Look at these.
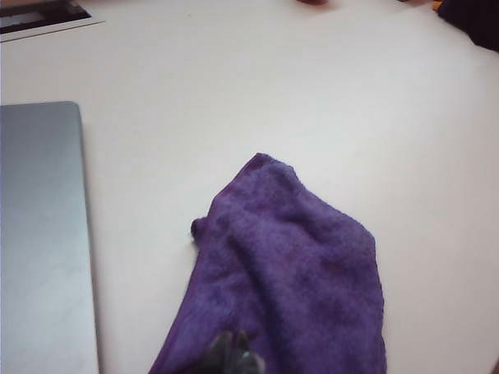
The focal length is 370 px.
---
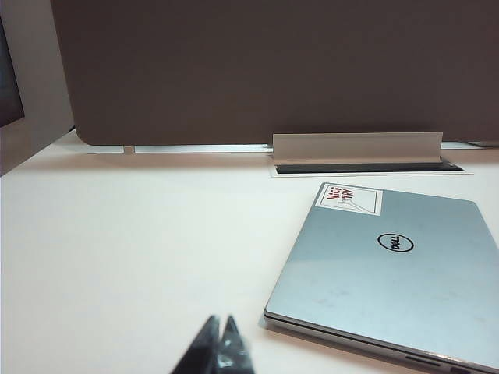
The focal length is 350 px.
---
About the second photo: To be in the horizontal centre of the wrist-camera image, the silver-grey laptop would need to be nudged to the left.
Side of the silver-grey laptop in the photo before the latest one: left.
